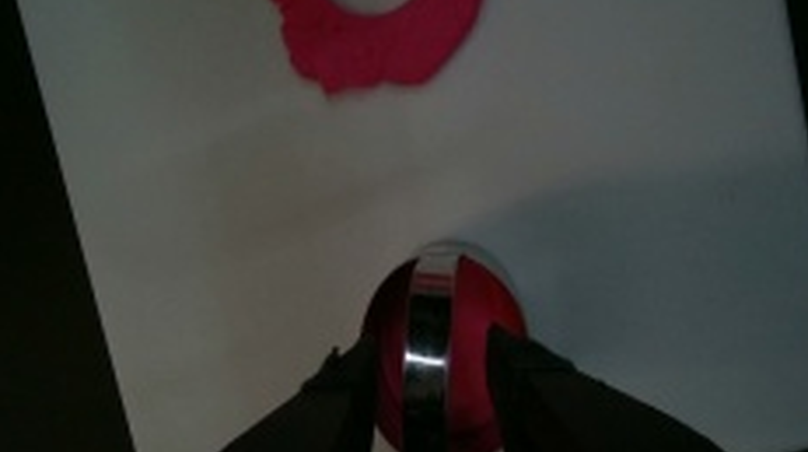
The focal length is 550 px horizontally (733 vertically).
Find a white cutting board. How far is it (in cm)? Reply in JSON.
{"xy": [617, 124], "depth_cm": 18.6}
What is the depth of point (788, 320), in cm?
18.3
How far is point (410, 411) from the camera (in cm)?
14.0
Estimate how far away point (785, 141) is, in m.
0.178
